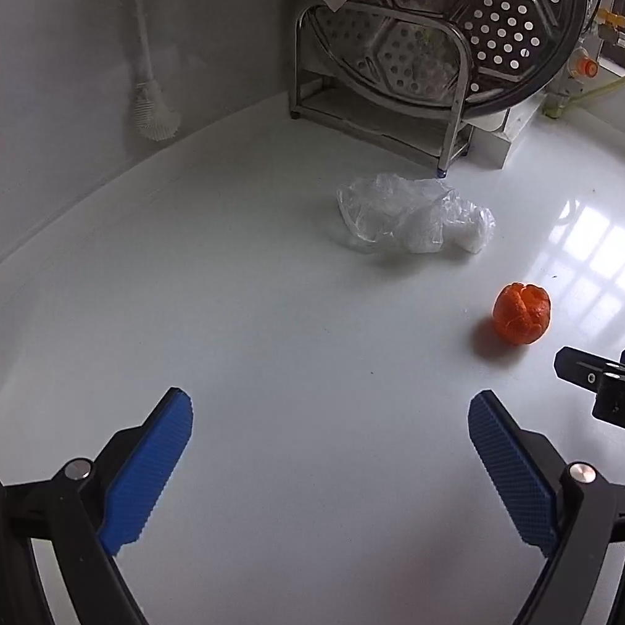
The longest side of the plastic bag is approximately 5.3 inches.
